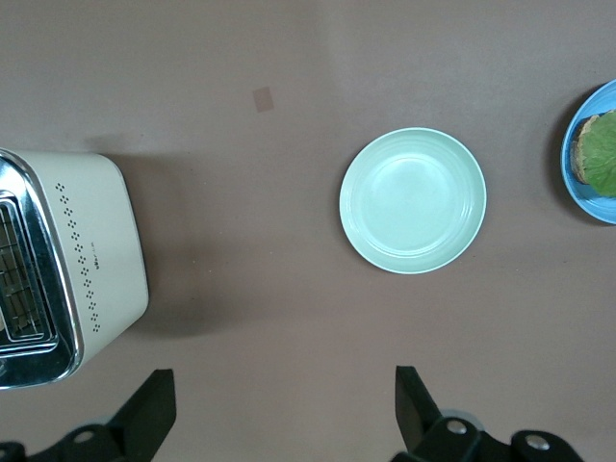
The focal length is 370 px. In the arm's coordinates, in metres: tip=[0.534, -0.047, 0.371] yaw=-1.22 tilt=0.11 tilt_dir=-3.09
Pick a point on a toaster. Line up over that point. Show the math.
Toaster: at (88, 261)
Going straight down, the gripper lands at: (312, 227)
Gap right in the picture ≈ -0.245 m
Gap up in the picture ≈ -0.010 m
Picture right, in the arm's axes = (cos(yaw), sin(yaw)) = (cos(-1.22), sin(-1.22)) = (0.344, -0.939)
Picture up, in the arm's axes = (-sin(yaw), cos(yaw)) = (0.939, 0.344)
Move = gap right × picture right + gap up × picture up = -0.245 × (0.344, -0.939) + (-0.010) × (0.939, 0.344) = (-0.094, 0.227) m
Target = tip + move = (0.534, -0.047) + (-0.094, 0.227) = (0.440, 0.180) m
Length of the move = √((-0.094)² + 0.227²) = 0.246 m
Already lined up (within 0.02 m)? 0.246 ≥ 0.02, so no
